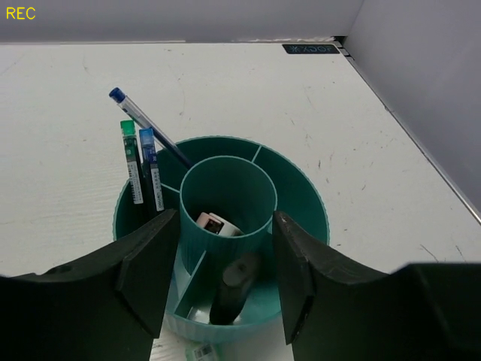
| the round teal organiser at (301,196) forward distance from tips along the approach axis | 63 mm. |
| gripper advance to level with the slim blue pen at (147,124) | 81 mm. |
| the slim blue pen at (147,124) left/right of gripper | Left. |
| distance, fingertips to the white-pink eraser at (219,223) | 56 mm. |
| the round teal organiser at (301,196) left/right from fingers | Right by 59 mm. |
